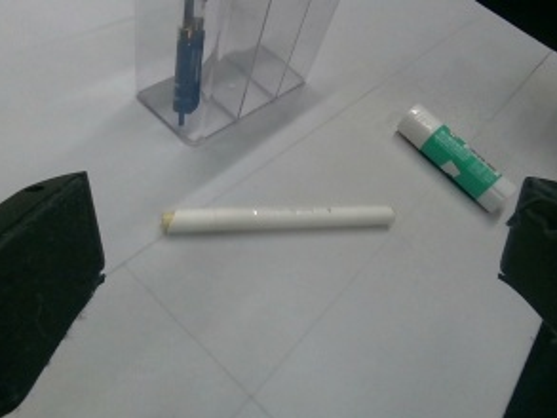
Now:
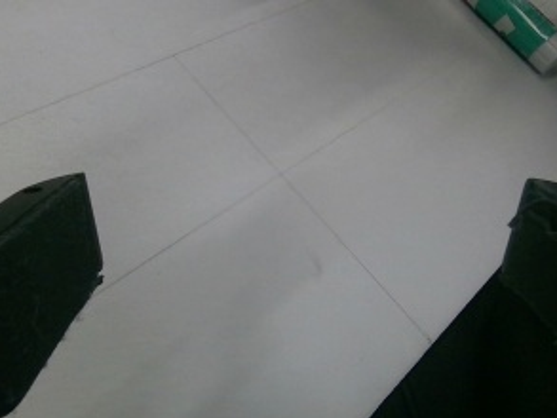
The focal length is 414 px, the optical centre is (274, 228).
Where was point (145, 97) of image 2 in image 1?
[95, 325]
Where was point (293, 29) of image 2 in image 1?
[248, 206]
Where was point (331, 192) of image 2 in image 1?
[306, 406]
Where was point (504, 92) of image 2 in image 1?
[459, 239]
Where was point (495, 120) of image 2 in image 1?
[455, 275]
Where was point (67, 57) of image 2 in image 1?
hidden
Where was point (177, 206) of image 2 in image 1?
out of view
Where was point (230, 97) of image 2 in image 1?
[189, 305]
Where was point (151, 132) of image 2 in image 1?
[104, 370]
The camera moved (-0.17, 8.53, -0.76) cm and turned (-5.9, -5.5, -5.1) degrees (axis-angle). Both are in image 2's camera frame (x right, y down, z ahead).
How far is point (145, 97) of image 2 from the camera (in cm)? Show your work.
In image 1: (95, 325)
Lens distortion: small
Without the rotation = (95, 325) rotated by (5.9, 5.5, 5.1) degrees = (137, 265)
Parallax in y = 265 − 97 = 168 px
Pixels from centre = 265 − 228 = 37 px
Depth = (focal length × move down − pixels from centre × move ahead) / parallax = (414 × 8.53 − 37 × (-0.76)) / 168 = (3531.42 − (-28.12)) / 168 = 3559.54 / 168 = 21.2 cm
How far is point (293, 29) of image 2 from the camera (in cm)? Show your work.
In image 1: (248, 206)
Lens distortion: small
Without the rotation = (248, 206) rotated by (5.9, 5.5, 5.1) degrees = (292, 162)
Parallax in y = 162 − 29 = 133 px
Pixels from centre = 162 − 228 = -66 px
Depth = (focal length × move down − pixels from centre × move ahead) / parallax = (414 × 8.53 − (-66) × (-0.76)) / 133 = (3531.42 − 50.16) / 133 = 3481.26 / 133 = 26.2 cm
